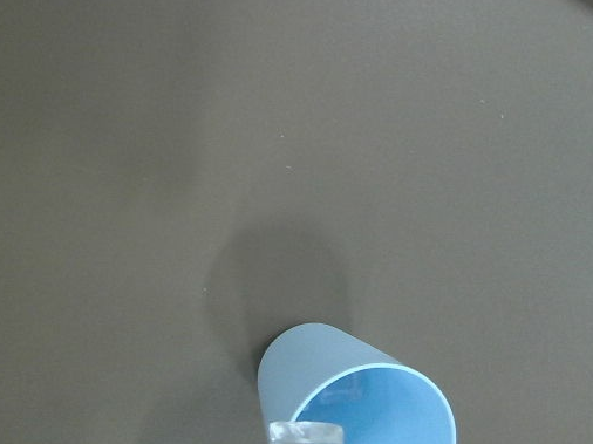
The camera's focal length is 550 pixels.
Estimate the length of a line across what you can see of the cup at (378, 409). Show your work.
Physical size ≈ 9.6 cm
Opposite edges: (261, 362), (455, 440)
Size in pixels = √((455 - 261)² + (440 - 362)²) = 209 px
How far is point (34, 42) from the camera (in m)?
0.250
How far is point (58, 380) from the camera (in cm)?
26.7
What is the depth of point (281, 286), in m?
0.290
